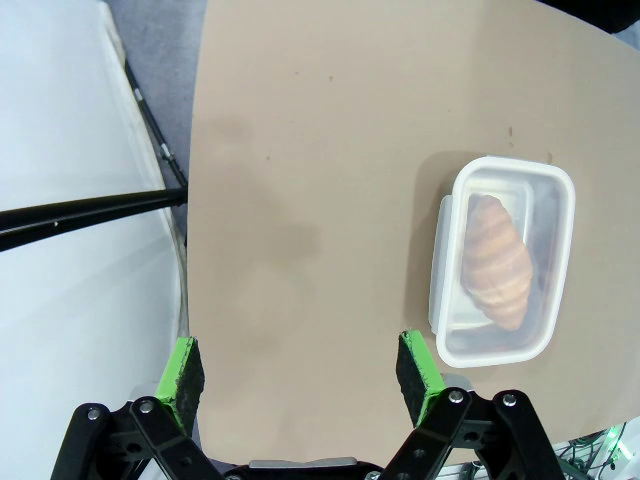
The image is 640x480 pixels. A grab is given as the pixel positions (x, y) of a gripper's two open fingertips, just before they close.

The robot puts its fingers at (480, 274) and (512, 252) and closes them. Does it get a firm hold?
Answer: No

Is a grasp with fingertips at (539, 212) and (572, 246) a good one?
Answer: No

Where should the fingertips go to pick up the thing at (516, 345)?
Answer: [[463, 283], [534, 253]]

